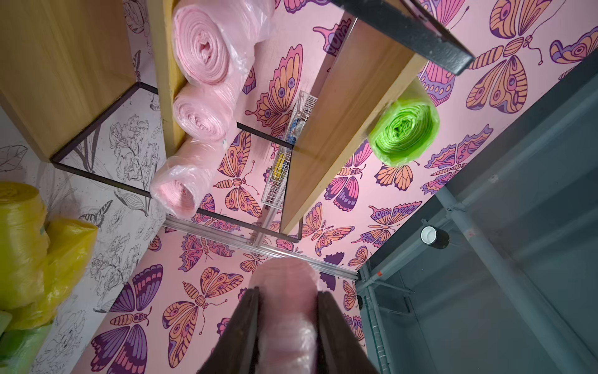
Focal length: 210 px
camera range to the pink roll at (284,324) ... 2.9 in
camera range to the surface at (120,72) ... 13.9 in
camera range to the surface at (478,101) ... 23.3 in
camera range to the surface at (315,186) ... 9.8 in
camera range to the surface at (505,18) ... 18.7 in
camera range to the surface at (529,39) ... 19.6 in
